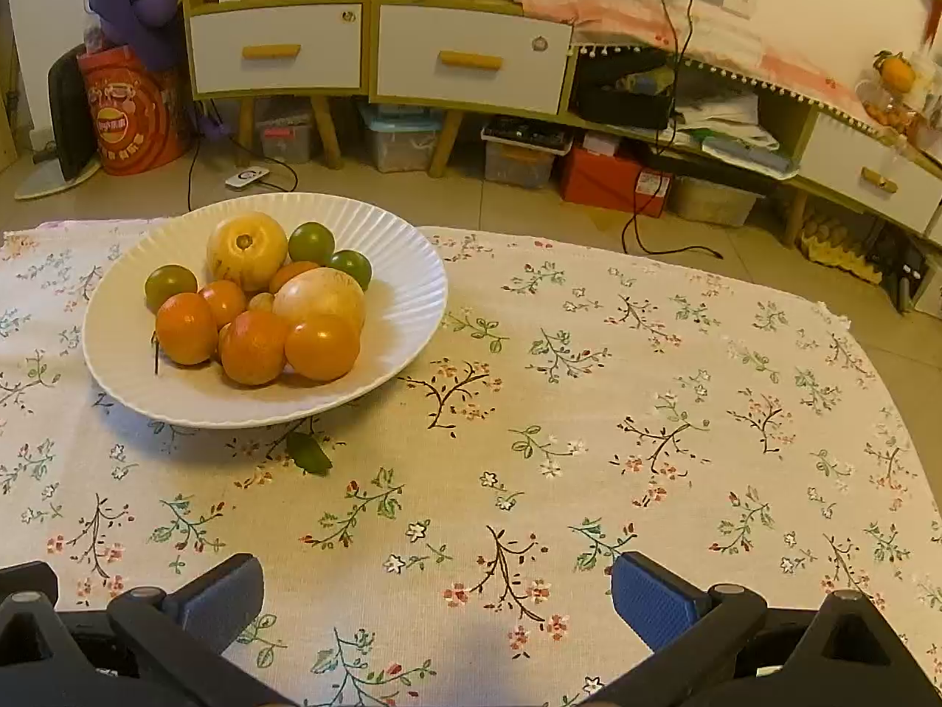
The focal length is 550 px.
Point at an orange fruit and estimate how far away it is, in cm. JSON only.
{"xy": [324, 343], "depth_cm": 24.6}
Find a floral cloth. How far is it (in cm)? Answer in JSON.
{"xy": [591, 407], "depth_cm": 29.5}
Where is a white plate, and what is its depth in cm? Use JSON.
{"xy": [406, 294], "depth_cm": 30.3}
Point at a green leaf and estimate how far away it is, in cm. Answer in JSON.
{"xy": [304, 446], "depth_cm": 27.3}
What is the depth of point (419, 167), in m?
1.104
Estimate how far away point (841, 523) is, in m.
0.256
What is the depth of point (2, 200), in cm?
106.8
